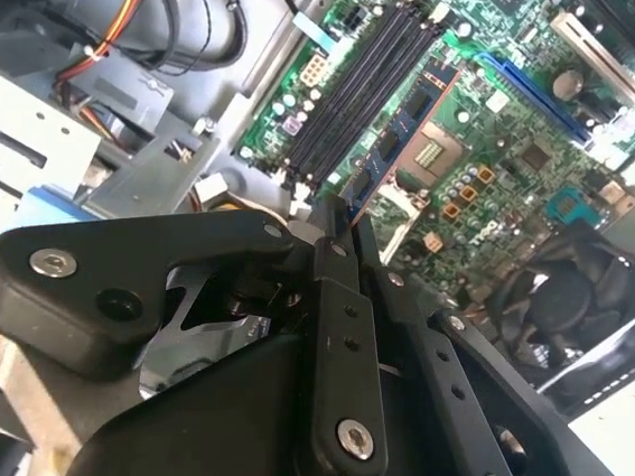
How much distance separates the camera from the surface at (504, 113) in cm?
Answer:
31.4 cm
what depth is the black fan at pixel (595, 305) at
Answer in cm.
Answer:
25.4 cm
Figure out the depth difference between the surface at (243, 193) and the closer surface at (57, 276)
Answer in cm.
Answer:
29.1 cm
